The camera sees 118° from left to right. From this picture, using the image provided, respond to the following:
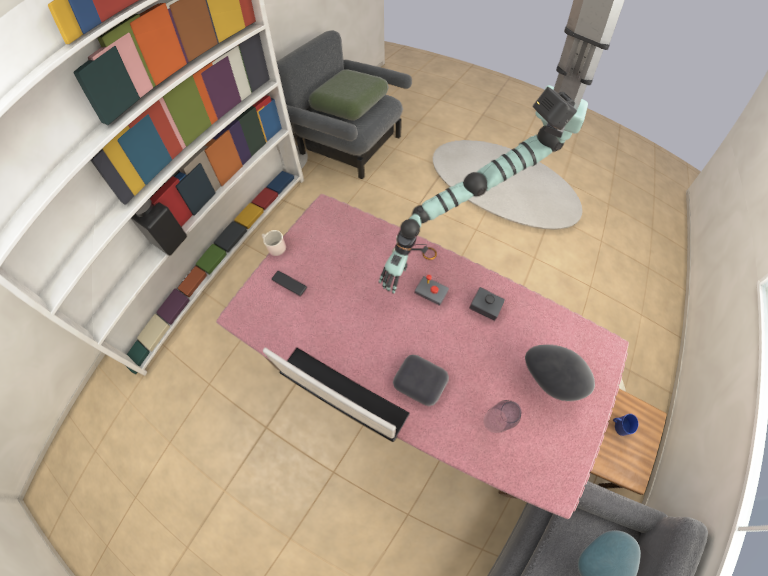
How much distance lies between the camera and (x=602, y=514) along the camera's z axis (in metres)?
1.359

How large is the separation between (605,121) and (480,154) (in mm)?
1986

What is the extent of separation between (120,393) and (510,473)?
2574 millimetres

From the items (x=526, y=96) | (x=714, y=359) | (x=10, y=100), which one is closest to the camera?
(x=10, y=100)

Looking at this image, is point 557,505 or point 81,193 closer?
point 557,505

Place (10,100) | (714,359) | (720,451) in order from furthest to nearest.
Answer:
(714,359) > (720,451) > (10,100)

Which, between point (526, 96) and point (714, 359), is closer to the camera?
point (714, 359)

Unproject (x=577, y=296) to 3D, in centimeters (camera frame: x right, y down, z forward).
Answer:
(143.4, 6.3, 250.5)

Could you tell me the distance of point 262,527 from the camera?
1803 mm

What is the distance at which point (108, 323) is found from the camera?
1802mm

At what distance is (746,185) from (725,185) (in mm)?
397

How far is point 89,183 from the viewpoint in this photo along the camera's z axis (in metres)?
1.479

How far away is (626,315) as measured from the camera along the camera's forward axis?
2421 mm

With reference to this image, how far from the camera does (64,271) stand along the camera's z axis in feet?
4.844

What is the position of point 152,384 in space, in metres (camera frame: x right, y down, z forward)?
(-1.629, 0.679, 2.209)

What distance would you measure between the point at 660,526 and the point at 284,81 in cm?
369.0

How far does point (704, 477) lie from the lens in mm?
1332

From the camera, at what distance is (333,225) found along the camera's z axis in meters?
1.861

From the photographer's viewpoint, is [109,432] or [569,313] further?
[109,432]

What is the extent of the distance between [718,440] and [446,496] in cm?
165.9

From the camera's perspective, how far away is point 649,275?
2.586 meters

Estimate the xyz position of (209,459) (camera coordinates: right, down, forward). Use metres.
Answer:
(-1.095, 1.076, 1.989)

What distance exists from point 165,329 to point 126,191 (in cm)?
106.7
